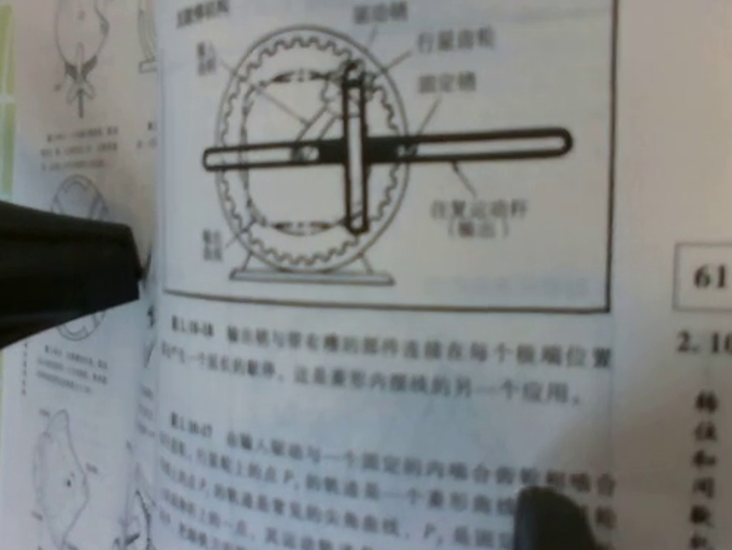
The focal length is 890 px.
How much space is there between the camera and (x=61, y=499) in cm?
31.6

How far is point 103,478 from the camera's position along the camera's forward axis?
29.1 centimetres

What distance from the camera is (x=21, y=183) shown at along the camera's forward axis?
341mm

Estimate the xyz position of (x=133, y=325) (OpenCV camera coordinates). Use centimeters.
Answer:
(-7.2, 1.6, 27.5)

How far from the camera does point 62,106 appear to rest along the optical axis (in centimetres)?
31.2

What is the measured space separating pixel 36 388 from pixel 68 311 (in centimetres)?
9.0

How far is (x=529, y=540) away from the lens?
101 mm

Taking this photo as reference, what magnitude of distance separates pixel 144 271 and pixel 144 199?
0.022 metres

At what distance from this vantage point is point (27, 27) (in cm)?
33.1

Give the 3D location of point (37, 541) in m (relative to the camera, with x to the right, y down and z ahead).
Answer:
(-0.125, 0.102, 0.334)

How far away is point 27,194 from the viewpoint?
33.7 centimetres

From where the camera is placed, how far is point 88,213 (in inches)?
11.80

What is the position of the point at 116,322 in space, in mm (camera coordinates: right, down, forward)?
(-80, 15, 283)

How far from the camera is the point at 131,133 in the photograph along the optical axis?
0.908 ft

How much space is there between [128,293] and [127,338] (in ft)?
0.073
